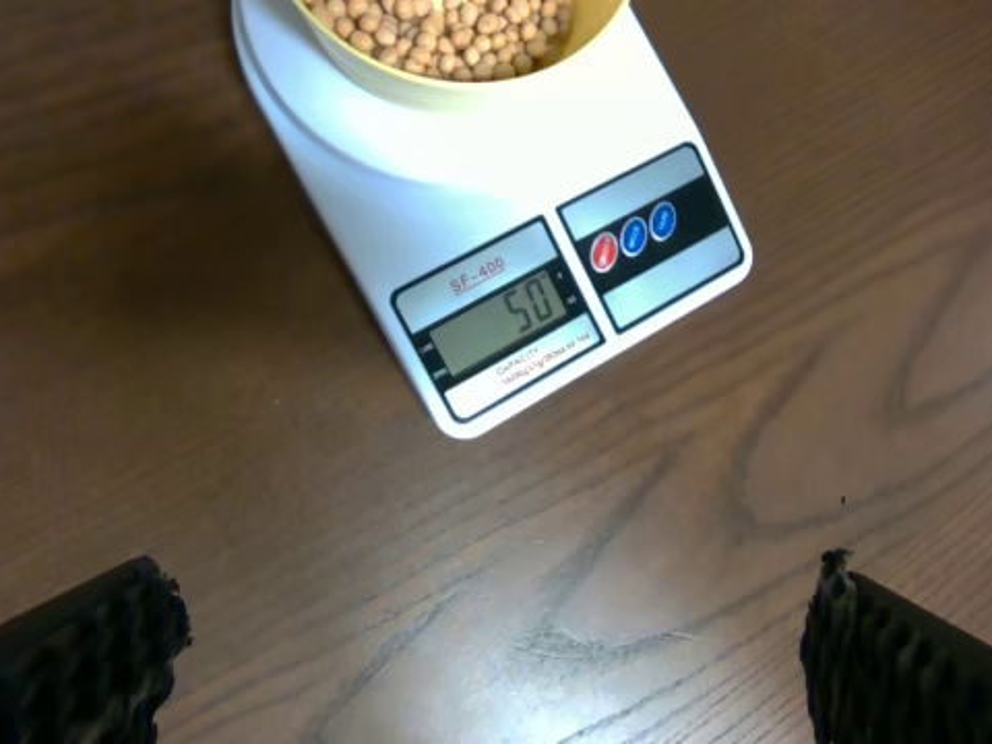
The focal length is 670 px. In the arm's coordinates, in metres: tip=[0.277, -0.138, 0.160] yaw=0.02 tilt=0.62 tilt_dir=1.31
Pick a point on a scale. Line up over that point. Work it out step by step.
Scale: pixel (532, 224)
Spot straight below the gripper: (410, 519)
Gap right in the picture ≈ 0.041 m
Gap up in the picture ≈ 0.111 m
Picture right, in the arm's axes = (cos(yaw), sin(yaw)) = (cos(0.02), sin(0.02)) = (1.000, 0.020)
Picture up, in the arm's axes = (-sin(yaw), cos(yaw)) = (-0.020, 1.000)
Move = gap right × picture right + gap up × picture up = 0.041 × (1.000, 0.020) + 0.111 × (-0.020, 1.000) = (0.039, 0.112) m
New position = tip + move = (0.277, -0.138) + (0.039, 0.112) = (0.316, -0.026) m
Length of the move = √(0.039² + 0.112²) = 0.119 m
Lined up to begin with (within 0.02 m)? 0.119 ≥ 0.02, so no
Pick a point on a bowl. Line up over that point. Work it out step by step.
Bowl: pixel (408, 89)
Spot straight below the gripper: (410, 519)
Gap right in the picture ≈ -0.009 m
Gap up in the picture ≈ 0.132 m
Picture right, in the arm's axes = (cos(yaw), sin(yaw)) = (cos(0.02), sin(0.02)) = (1.000, 0.020)
Picture up, in the arm's axes = (-sin(yaw), cos(yaw)) = (-0.020, 1.000)
Move = gap right × picture right + gap up × picture up = -0.009 × (1.000, 0.020) + 0.132 × (-0.020, 1.000) = (-0.012, 0.132) m
New position = tip + move = (0.277, -0.138) + (-0.012, 0.132) = (0.265, -0.006) m
Length of the move = √((-0.012)² + 0.132²) = 0.133 m
Lined up to begin with (within 0.02 m)? 0.133 ≥ 0.02, so no
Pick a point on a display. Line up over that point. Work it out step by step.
Display: pixel (523, 306)
Spot straight below the gripper: (410, 519)
Gap right in the picture ≈ 0.039 m
Gap up in the picture ≈ 0.080 m
Picture right, in the arm's axes = (cos(yaw), sin(yaw)) = (cos(0.02), sin(0.02)) = (1.000, 0.020)
Picture up, in the arm's axes = (-sin(yaw), cos(yaw)) = (-0.020, 1.000)
Move = gap right × picture right + gap up × picture up = 0.039 × (1.000, 0.020) + 0.080 × (-0.020, 1.000) = (0.037, 0.081) m
New position = tip + move = (0.277, -0.138) + (0.037, 0.081) = (0.314, -0.057) m
Length of the move = √(0.037² + 0.081²) = 0.089 m
Lined up to begin with (within 0.02 m)? 0.089 ≥ 0.02, so no
